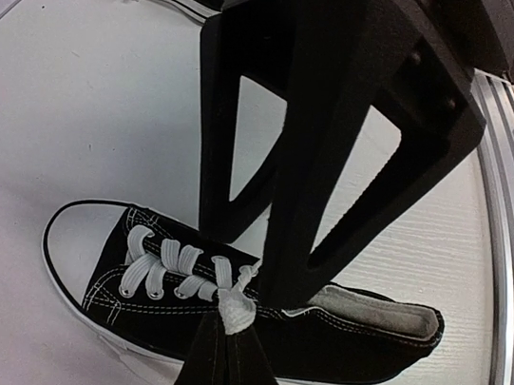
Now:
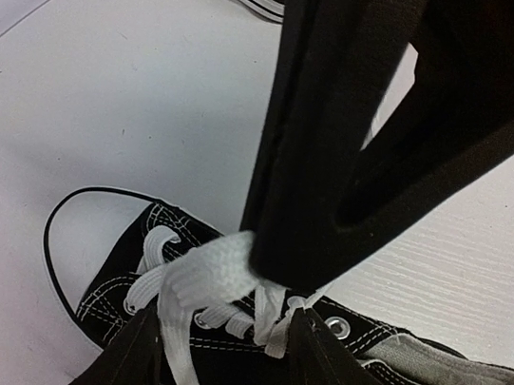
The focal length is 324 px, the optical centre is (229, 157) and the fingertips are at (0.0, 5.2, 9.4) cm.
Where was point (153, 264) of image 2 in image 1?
[137, 256]
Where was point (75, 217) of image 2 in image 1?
[67, 228]
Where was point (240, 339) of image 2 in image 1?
[210, 302]
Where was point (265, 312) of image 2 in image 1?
[224, 279]
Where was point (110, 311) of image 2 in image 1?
[109, 297]
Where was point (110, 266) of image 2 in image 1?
[104, 262]
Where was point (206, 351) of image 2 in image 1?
[187, 316]
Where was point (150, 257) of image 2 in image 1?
[134, 250]
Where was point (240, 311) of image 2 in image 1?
[206, 280]
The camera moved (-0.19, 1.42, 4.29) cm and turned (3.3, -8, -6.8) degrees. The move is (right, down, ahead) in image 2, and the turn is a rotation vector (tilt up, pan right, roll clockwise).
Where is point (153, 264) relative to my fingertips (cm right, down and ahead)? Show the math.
Match in image 1: (137, 256)
Lens distortion: too large to triangulate
Depth ≈ 13.3 cm
Right of the camera ≈ -3.3 cm
Down from the camera ≈ 4.6 cm
From the fingertips = (right, down, depth) - fingertips = (-3.3, 4.6, 13.3) - (0.0, 5.2, 9.4) = (-3.3, -0.6, 3.9) cm
Between the fingers? no
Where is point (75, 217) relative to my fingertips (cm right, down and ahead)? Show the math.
Match in image 1: (67, 228)
Lens distortion: too large to triangulate
Depth ≈ 15.4 cm
Right of the camera ≈ -8.0 cm
Down from the camera ≈ 3.1 cm
From the fingertips = (right, down, depth) - fingertips = (-8.0, 3.1, 15.4) - (0.0, 5.2, 9.4) = (-8.0, -2.1, 6.0) cm
Between the fingers? no
